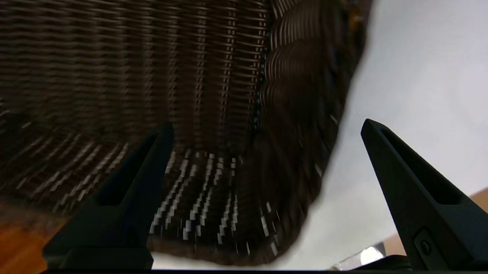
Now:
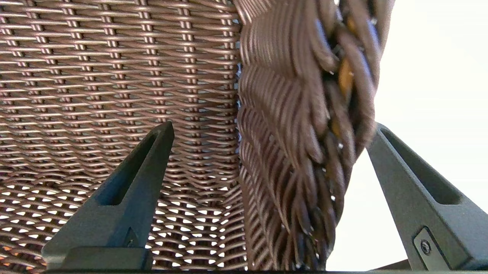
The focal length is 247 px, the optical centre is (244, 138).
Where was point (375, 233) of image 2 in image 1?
[361, 228]
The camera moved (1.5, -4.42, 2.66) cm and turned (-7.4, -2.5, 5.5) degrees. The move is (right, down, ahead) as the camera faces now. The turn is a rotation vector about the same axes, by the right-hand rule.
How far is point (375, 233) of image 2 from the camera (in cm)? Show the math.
Same point in image 1: (361, 228)
Lens distortion: small
With the camera's turn undone = (361, 228) rotated by (7.4, 2.5, -5.5) degrees = (377, 183)
Shift in y = 183 - 233 = -50 px
Pixels from centre = 183 - 138 = 45 px
Depth = (focal length × move down - pixels from centre × move ahead) / shift = (247 × (-4.42) - 45 × 2.66) / (-50) = (-1091.74 - 119.7) / (-50) = -1211.44 / (-50) = 24.2 cm
